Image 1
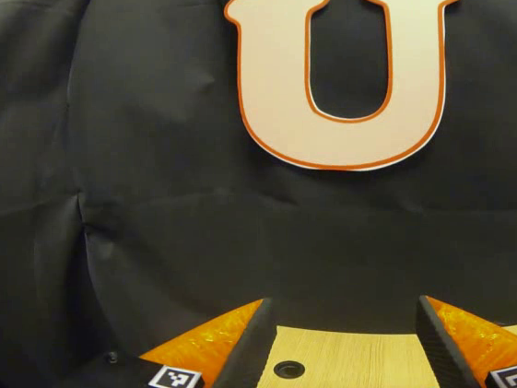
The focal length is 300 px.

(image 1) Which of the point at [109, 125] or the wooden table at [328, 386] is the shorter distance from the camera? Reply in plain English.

Between the point at [109, 125] and the wooden table at [328, 386], the one that comes first in depth is the wooden table at [328, 386].

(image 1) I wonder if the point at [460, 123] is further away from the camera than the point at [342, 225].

no

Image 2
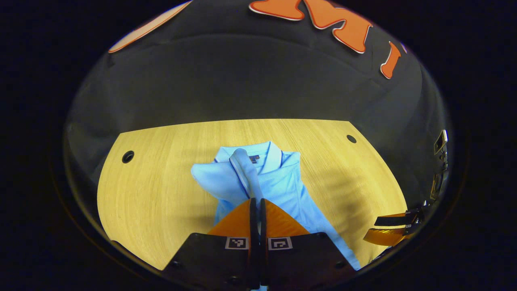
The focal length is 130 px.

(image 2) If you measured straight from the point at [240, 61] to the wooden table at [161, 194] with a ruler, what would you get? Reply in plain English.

The wooden table at [161, 194] lies at a distance from the point at [240, 61] of about 40.9cm.

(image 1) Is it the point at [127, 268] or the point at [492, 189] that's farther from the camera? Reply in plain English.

Looking at the point at [127, 268] and the point at [492, 189], the one further back is the point at [127, 268].

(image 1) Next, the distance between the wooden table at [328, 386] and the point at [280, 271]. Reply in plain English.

The wooden table at [328, 386] and the point at [280, 271] are 23.6cm apart.

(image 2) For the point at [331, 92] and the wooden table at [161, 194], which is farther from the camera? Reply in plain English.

Given the point at [331, 92] and the wooden table at [161, 194], the farther one from the lens is the point at [331, 92].

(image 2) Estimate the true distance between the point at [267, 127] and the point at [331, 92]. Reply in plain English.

The 3D distance between the point at [267, 127] and the point at [331, 92] comes to 29.4cm.

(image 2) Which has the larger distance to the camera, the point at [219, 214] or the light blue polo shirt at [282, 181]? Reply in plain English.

Measured from the camera, the farther of the point at [219, 214] and the light blue polo shirt at [282, 181] is the light blue polo shirt at [282, 181].

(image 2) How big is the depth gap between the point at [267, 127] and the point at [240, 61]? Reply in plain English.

Subtracting the depth of the point at [240, 61] from that of the point at [267, 127] gives 17.9cm.

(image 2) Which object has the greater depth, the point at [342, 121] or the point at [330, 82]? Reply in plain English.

In terms of distance to the camera, between the point at [342, 121] and the point at [330, 82] the larger belongs to the point at [342, 121].

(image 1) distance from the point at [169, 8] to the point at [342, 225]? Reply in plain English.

Going straight from the point at [169, 8] to the point at [342, 225] covers 52.8cm.

